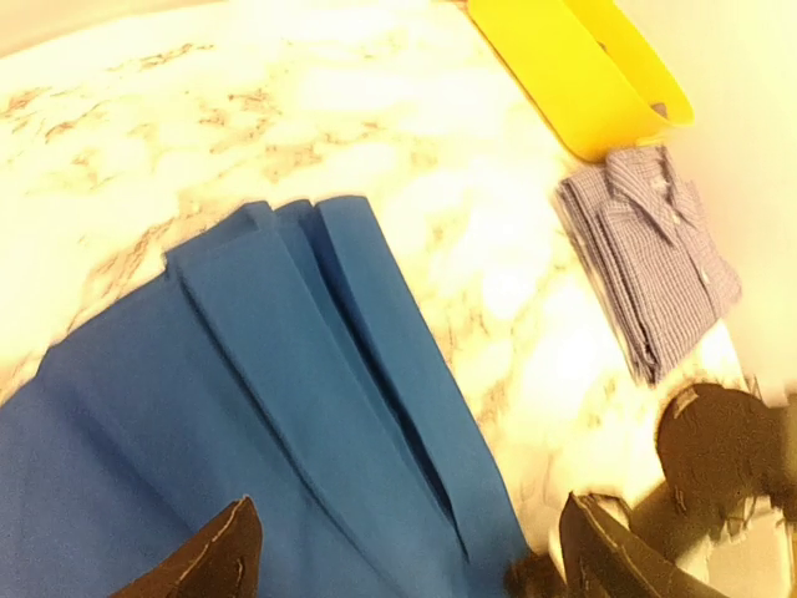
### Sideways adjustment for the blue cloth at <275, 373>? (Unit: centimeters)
Left: 6.7 cm.

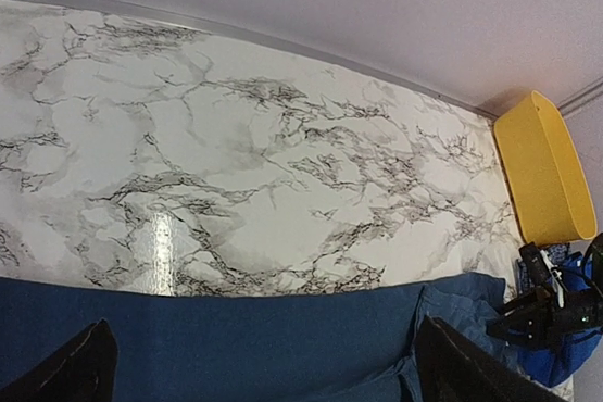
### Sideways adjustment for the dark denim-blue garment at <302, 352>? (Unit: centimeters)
Right: 3.6 cm.

